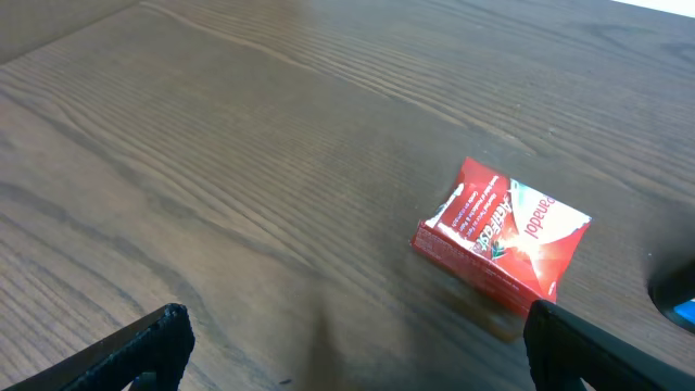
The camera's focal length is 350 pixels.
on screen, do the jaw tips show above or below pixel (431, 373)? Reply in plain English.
In the photo, the jaw tips are above pixel (431, 373).
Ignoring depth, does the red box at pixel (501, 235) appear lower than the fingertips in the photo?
No.
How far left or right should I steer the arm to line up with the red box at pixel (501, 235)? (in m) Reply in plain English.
Lining my fingers up with the red box at pixel (501, 235) takes a sideways move of 0.088 m to the right.
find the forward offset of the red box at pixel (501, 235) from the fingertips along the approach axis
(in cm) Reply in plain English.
Ignoring sideways offset, the red box at pixel (501, 235) is ahead of the fingertips along the gripper's pointing direction by 10.1 cm.
